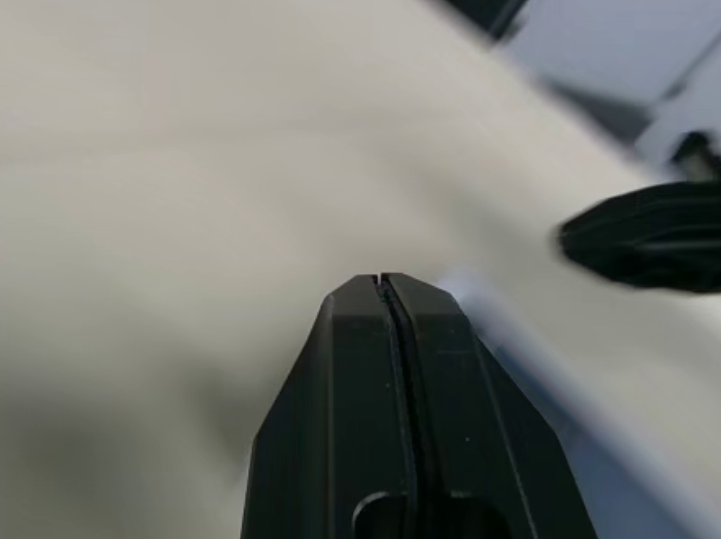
* **which farther the spot at pixel (640, 219) or the spot at pixel (430, 299):** The spot at pixel (640, 219).
* **camera range to the spot at pixel (443, 427):** 6.4 cm.
* **estimated depth of the spot at pixel (360, 399):** 6.5 cm.
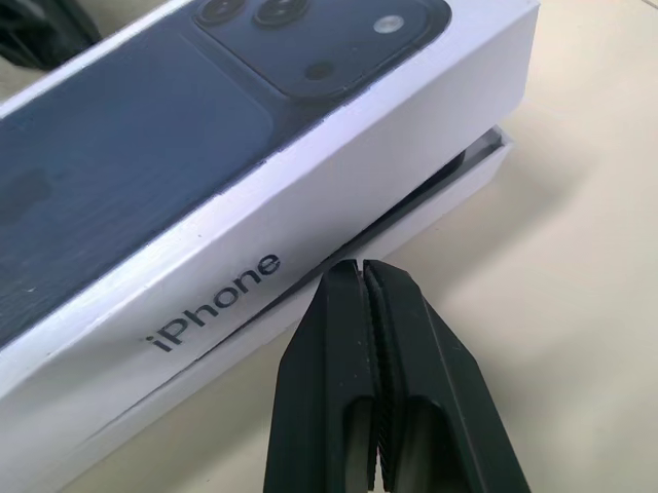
* **camera range to the spot at pixel (294, 227):** 8.3 cm.
* **estimated depth of the spot at pixel (172, 415):** 11.5 cm.
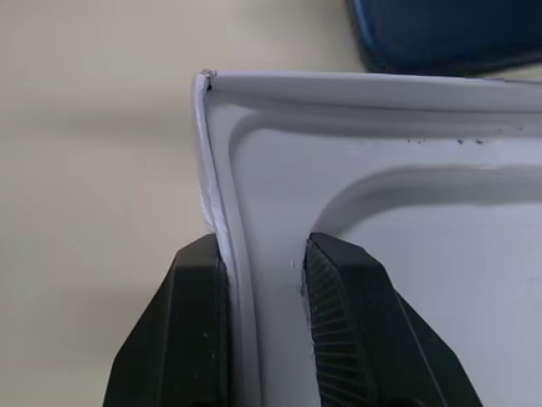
* **camera range to the spot at pixel (251, 386):** 8.1 cm.
* **estimated depth of the spot at pixel (494, 321):** 11.4 cm.
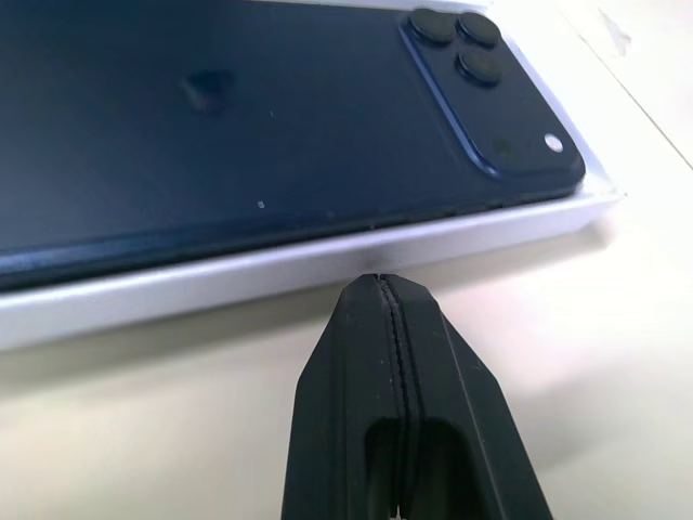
* **camera range to the spot at pixel (185, 250):** 7.9 cm.
* **estimated depth of the spot at pixel (212, 477):** 8.6 cm.
